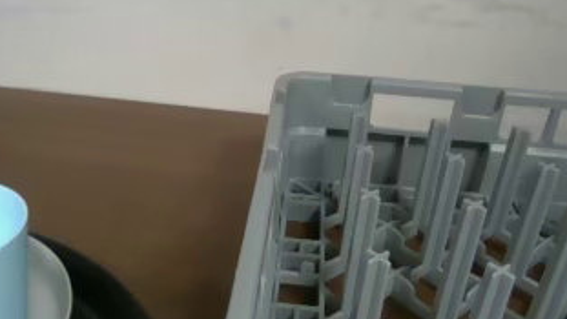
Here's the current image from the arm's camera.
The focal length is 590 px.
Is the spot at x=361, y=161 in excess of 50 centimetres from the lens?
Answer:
nope
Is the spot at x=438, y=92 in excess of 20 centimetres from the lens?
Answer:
yep
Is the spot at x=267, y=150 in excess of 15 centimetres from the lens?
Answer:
yep
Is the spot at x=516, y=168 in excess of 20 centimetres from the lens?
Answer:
yep
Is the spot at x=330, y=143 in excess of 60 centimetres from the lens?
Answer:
nope
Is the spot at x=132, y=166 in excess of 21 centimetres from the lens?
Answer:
yep
